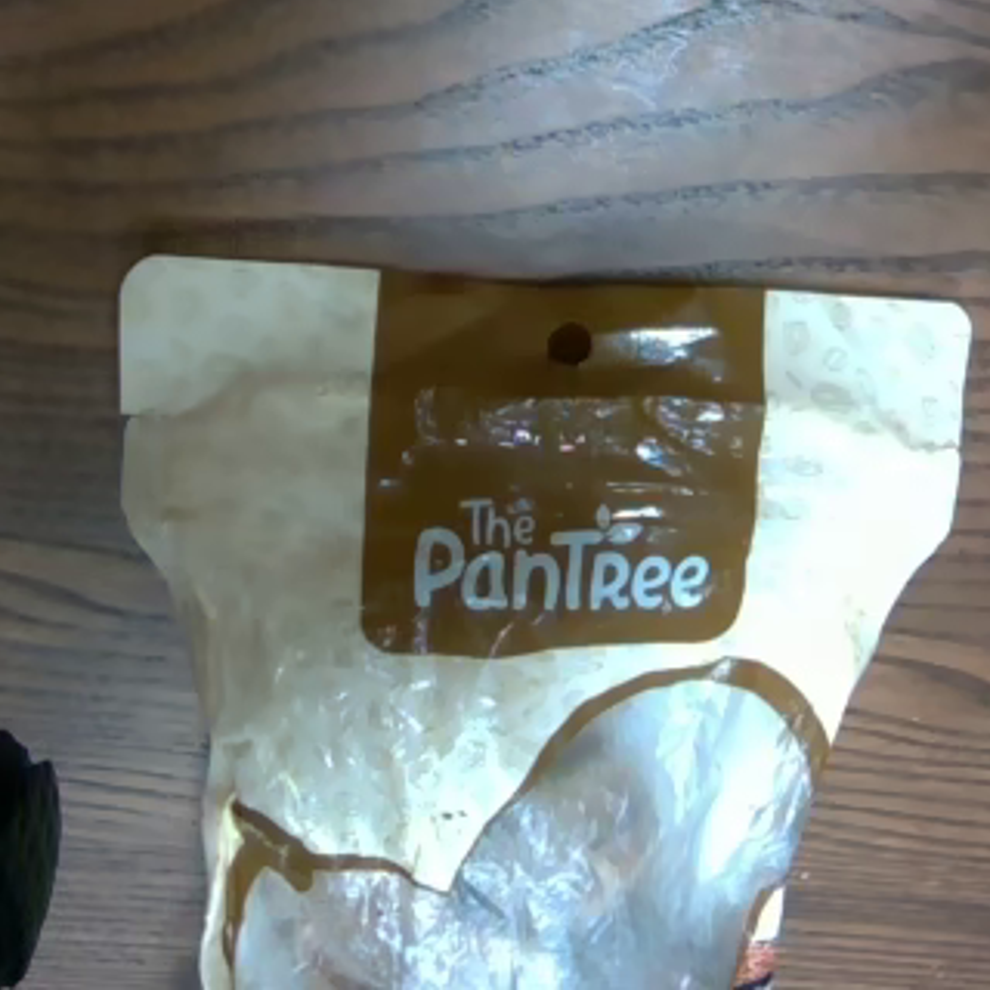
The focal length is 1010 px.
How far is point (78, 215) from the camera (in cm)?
17.6
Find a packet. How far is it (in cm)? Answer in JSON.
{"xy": [536, 515], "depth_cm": 17.3}
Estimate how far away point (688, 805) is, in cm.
20.3
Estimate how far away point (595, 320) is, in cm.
17.7
